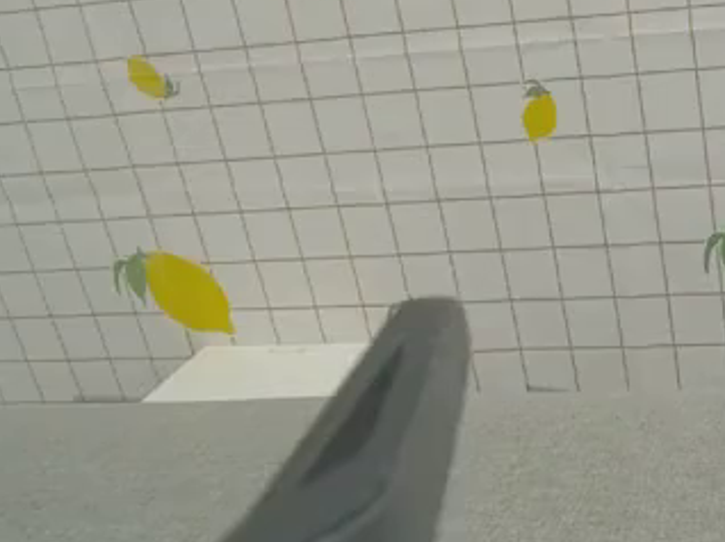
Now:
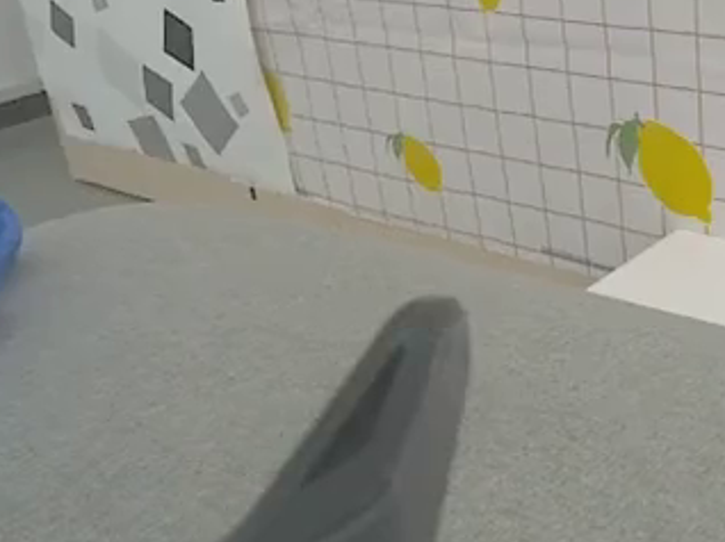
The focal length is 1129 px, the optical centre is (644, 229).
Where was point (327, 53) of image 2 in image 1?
out of view
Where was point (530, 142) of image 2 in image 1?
[37, 297]
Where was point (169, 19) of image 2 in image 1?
out of view
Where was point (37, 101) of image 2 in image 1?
out of view
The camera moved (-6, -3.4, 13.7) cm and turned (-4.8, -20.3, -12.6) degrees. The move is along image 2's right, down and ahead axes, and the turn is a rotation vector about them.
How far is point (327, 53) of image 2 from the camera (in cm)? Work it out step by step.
In image 1: out of view, so can't triangulate
Estimated depth ~ 128.3 cm
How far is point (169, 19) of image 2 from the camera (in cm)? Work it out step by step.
In image 1: out of view, so can't triangulate
Estimated depth ~ 143.7 cm
